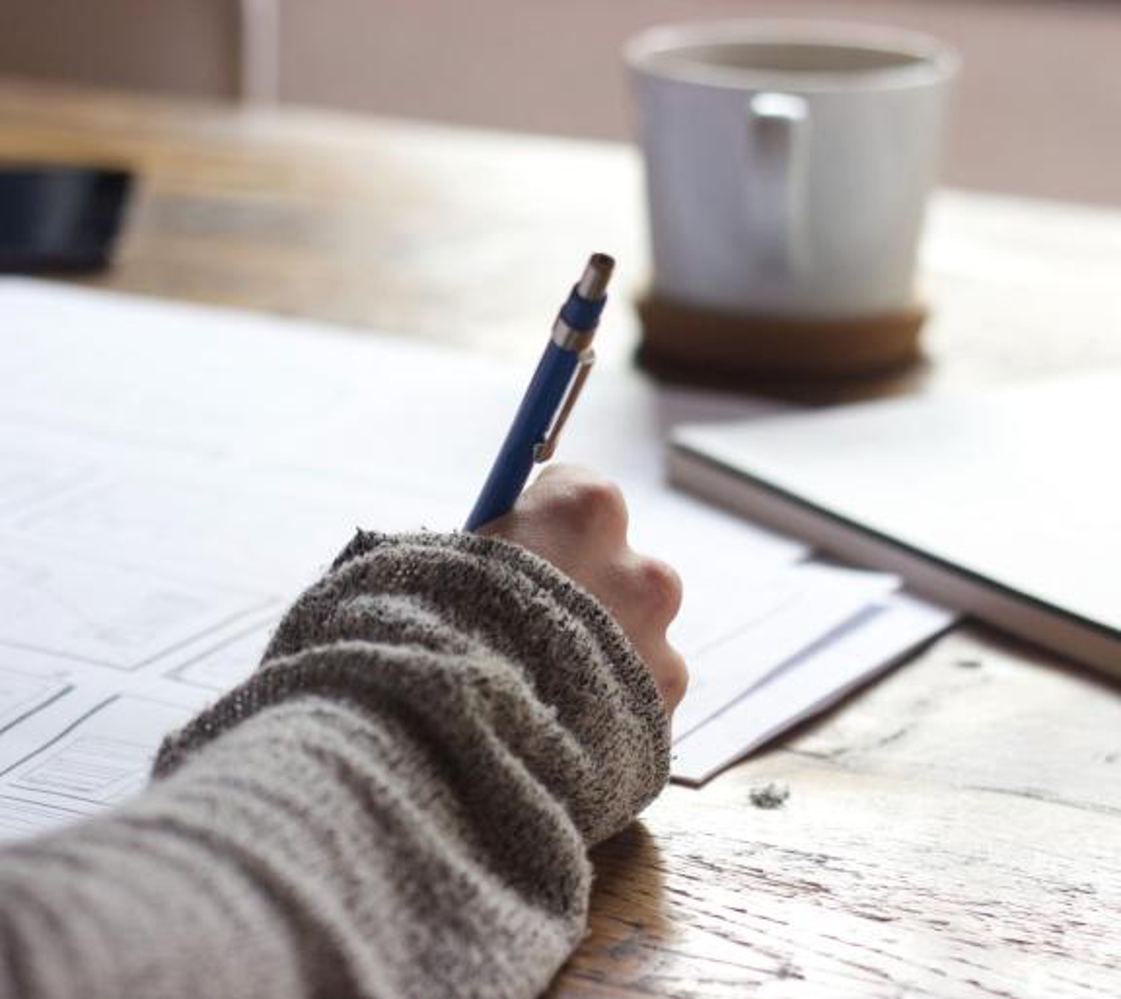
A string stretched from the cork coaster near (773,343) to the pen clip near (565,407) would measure 31.2 cm.
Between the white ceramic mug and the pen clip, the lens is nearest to the pen clip.
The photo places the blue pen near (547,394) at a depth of 61.1 cm.
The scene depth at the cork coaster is 91.4 cm.
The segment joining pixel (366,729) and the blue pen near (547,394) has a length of 11.1 cm.
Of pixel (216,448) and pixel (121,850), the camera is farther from pixel (216,448).
